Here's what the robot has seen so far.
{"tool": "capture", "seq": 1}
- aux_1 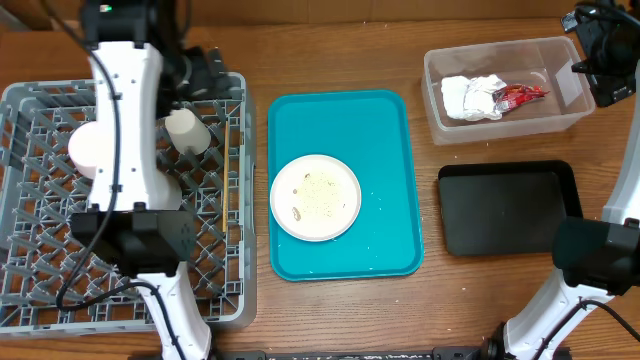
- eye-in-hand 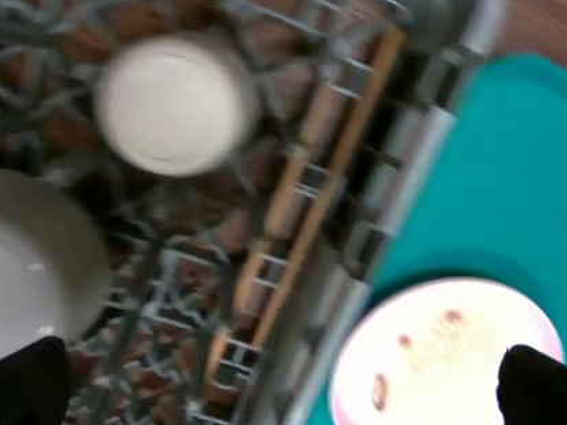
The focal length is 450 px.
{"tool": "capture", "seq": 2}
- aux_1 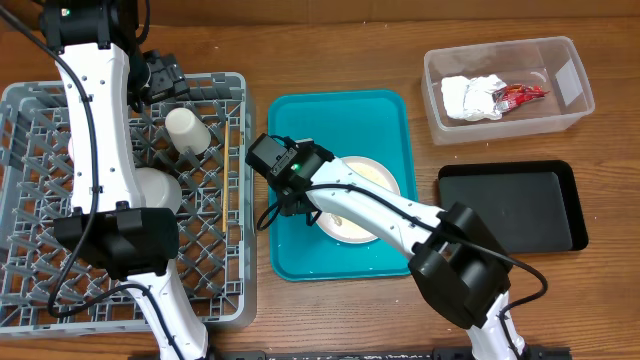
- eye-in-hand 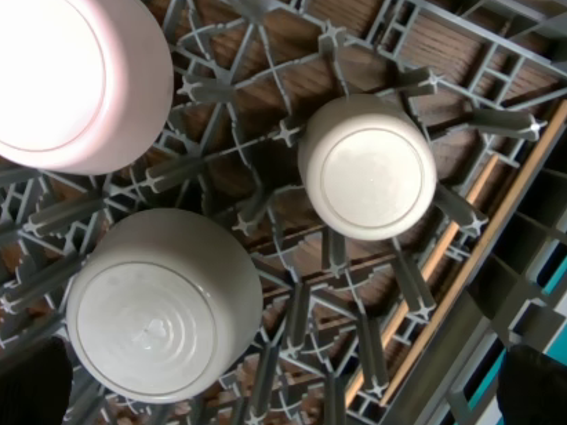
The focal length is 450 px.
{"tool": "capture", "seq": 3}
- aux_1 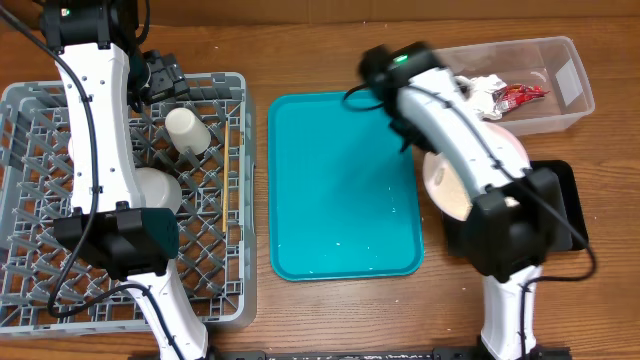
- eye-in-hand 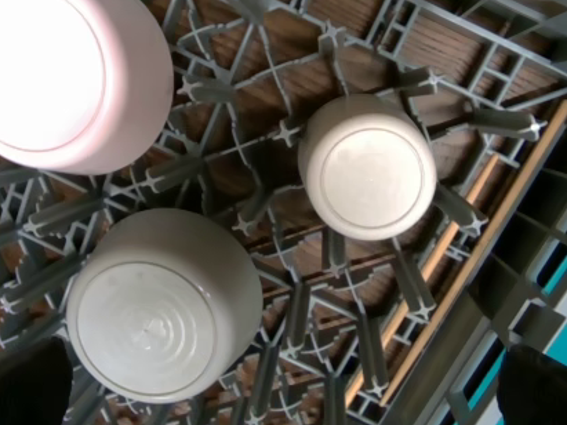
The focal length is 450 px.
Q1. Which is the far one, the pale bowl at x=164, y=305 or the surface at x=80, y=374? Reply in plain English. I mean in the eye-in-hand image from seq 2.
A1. Ranking the pale bowl at x=164, y=305 and the surface at x=80, y=374 by depth, the farther comes out as the surface at x=80, y=374.

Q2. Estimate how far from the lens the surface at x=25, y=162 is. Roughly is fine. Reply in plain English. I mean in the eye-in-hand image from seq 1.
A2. Seen from the camera, the surface at x=25, y=162 lies at a depth of 29 cm.

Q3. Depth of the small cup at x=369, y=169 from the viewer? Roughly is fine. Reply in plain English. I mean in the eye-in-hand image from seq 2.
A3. The camera is separated from the small cup at x=369, y=169 by 19 cm.

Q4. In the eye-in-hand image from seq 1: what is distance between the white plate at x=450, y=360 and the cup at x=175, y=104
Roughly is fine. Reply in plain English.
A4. A string stretched from the white plate at x=450, y=360 to the cup at x=175, y=104 would measure 30 cm.

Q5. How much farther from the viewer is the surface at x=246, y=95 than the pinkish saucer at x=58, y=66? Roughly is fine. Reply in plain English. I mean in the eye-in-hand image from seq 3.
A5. The surface at x=246, y=95 is more remote from the camera than the pinkish saucer at x=58, y=66 by 8 cm.

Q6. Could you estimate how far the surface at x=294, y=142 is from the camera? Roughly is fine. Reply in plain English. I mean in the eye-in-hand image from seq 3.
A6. From the lens, the surface at x=294, y=142 is about 29 cm away.

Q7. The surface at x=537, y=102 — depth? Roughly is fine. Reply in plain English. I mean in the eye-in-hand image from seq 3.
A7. The surface at x=537, y=102 is at a depth of 28 cm.

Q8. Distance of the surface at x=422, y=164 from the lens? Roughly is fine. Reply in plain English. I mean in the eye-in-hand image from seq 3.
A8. The distance between the lens and the surface at x=422, y=164 is 19 cm.

